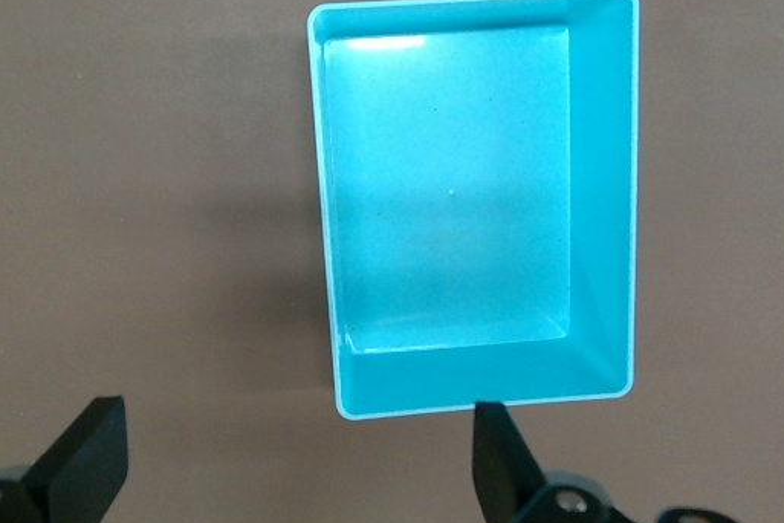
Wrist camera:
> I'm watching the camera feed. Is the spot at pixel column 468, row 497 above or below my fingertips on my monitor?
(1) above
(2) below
2
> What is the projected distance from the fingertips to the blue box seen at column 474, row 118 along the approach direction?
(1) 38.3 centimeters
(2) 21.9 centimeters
1
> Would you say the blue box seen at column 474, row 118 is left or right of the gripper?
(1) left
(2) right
2
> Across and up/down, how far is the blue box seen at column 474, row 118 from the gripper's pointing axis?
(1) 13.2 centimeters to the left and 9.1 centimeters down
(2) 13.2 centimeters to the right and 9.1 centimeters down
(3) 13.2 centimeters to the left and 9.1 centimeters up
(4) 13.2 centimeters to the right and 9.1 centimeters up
4
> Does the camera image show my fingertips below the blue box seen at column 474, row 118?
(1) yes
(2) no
1
